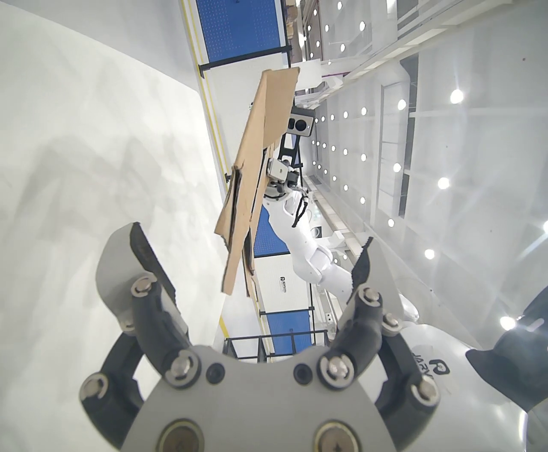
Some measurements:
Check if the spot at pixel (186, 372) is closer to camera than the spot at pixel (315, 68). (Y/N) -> Y
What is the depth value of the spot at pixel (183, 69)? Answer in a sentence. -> The camera is 6.8 feet from the spot at pixel (183, 69).
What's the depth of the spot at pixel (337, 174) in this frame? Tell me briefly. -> Looks like 22.3 feet.
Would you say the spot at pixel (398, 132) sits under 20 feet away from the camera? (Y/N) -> Y
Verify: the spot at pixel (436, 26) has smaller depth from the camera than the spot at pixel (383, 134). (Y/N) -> Y
